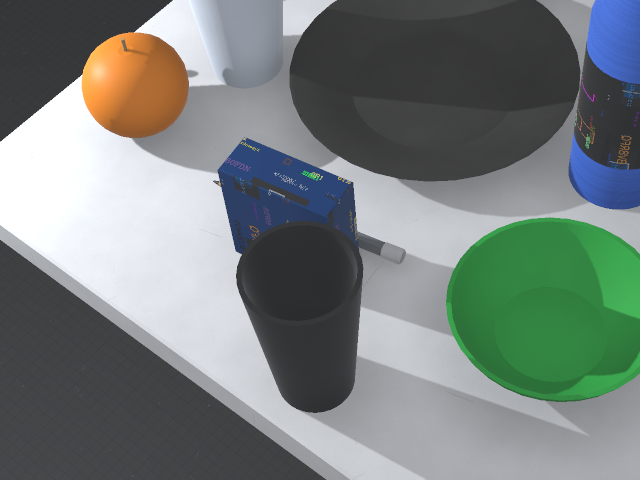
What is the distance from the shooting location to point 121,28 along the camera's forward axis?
179.0 cm

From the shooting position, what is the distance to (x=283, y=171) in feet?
2.262

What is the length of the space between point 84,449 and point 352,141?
0.723 meters

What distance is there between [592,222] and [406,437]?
7.55 inches

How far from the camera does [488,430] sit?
2.210 ft

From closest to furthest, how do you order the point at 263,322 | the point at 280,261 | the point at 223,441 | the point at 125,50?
1. the point at 263,322
2. the point at 280,261
3. the point at 125,50
4. the point at 223,441

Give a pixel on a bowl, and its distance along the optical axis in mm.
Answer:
(549, 309), 713 mm

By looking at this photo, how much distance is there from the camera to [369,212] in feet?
2.532

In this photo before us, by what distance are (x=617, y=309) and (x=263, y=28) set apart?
29.8 centimetres

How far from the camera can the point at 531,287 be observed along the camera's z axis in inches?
28.46

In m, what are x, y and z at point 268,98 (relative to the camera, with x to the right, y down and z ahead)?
(-0.036, -0.100, 0.839)

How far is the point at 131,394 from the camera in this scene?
55.65 inches

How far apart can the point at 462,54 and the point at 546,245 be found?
7.36 inches

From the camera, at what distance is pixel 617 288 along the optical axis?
70.6 centimetres

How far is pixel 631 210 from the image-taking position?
29.81 inches

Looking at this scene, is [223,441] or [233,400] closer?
[233,400]

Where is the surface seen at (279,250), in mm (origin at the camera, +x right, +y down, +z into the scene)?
(-22, 6, 642)

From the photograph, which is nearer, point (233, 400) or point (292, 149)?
point (233, 400)
